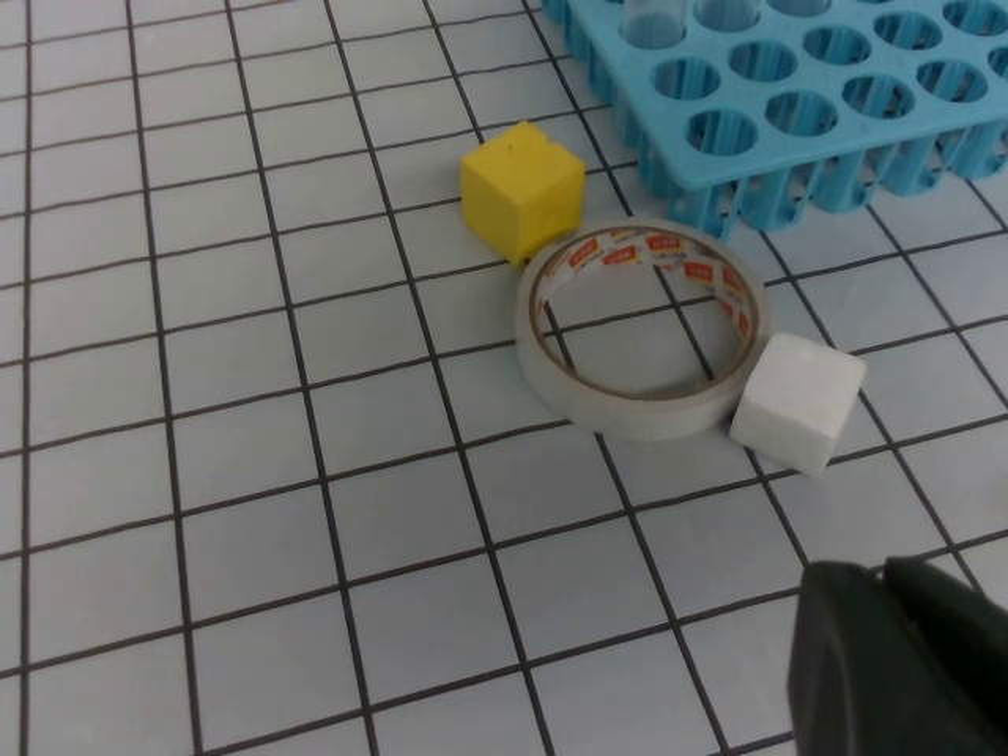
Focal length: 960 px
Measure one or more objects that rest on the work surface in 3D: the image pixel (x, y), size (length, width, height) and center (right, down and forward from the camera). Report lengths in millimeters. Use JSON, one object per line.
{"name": "white cube", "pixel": [794, 408], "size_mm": [35, 34, 29], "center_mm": [103, 11, 340]}
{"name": "roll of tape", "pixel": [668, 415], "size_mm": [96, 92, 20], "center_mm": [51, -19, 369]}
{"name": "yellow cube", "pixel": [522, 191], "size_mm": [40, 38, 39], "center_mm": [8, -72, 398]}

